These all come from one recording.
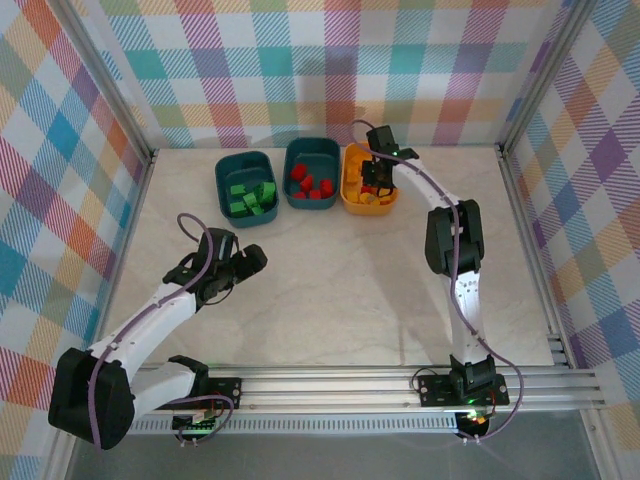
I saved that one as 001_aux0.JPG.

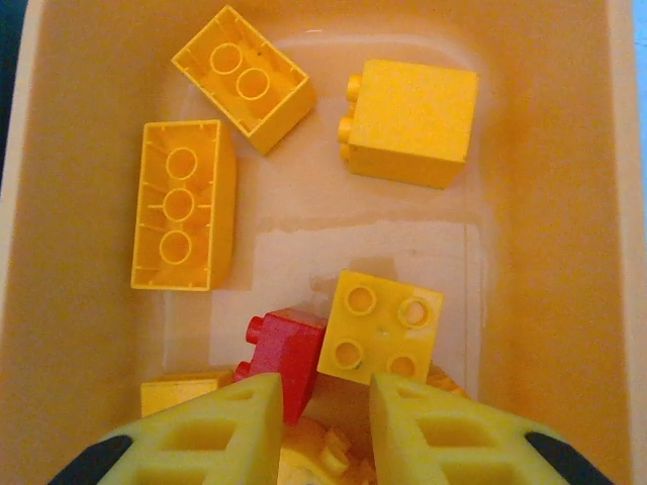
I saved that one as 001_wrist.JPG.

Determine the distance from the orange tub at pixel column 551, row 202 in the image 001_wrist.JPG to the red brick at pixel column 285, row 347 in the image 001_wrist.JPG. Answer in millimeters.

92 mm

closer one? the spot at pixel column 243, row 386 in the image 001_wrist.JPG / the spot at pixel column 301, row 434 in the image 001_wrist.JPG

the spot at pixel column 243, row 386 in the image 001_wrist.JPG

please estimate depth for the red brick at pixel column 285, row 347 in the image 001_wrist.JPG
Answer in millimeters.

126 mm

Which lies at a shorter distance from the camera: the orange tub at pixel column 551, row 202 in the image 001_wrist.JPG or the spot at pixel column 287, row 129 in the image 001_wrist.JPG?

the orange tub at pixel column 551, row 202 in the image 001_wrist.JPG

